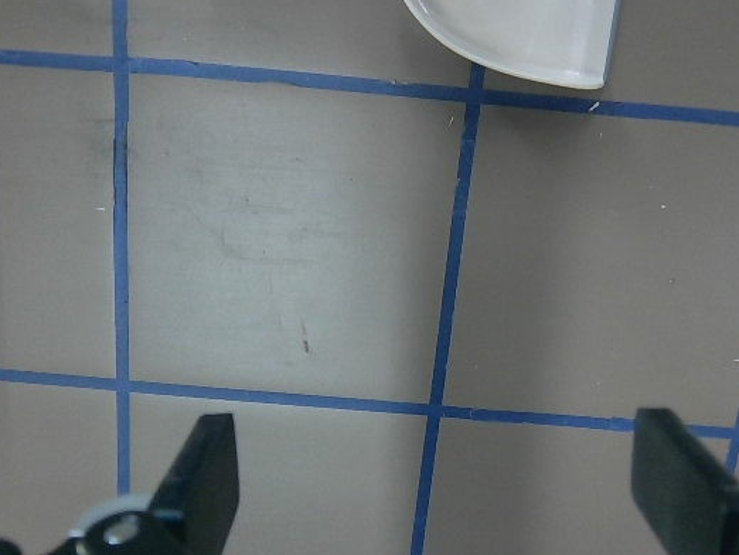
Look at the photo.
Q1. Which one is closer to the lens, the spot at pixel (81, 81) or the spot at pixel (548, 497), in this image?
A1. The spot at pixel (81, 81)

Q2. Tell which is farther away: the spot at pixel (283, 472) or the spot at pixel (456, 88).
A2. The spot at pixel (283, 472)

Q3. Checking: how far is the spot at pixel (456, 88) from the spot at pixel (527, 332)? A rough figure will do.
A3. ~19 centimeters

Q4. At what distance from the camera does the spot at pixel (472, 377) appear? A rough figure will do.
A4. ~51 centimeters

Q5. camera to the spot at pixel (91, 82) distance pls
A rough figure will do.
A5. ~45 centimeters

